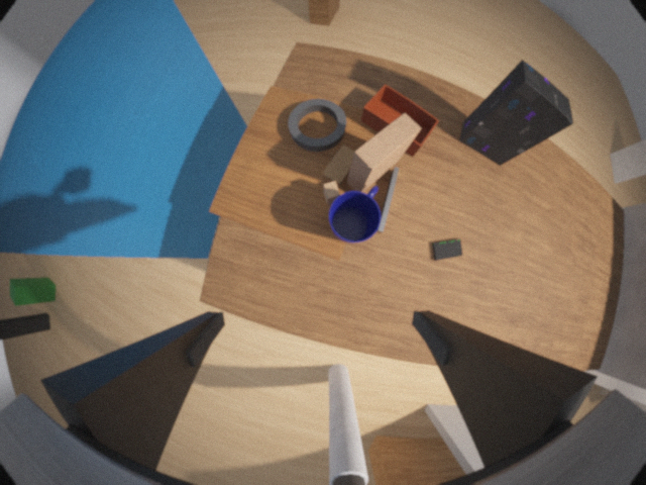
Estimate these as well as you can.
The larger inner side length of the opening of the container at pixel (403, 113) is 0.118 meters.
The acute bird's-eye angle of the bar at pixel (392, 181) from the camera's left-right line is 73 degrees.
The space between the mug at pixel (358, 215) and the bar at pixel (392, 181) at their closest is 0.016 meters.
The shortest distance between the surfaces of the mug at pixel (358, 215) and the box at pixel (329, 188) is 0.009 meters.
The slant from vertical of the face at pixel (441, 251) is 90 degrees.
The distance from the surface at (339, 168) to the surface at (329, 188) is 0.067 meters.
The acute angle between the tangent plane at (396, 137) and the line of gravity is 90 degrees.
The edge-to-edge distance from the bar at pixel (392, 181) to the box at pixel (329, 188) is 0.077 meters.
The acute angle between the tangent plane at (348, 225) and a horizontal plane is 0 degrees.
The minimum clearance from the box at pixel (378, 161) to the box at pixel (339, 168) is 0.006 meters.
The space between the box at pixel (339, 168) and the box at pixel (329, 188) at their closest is 0.011 meters.
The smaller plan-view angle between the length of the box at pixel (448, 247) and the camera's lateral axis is 7 degrees.
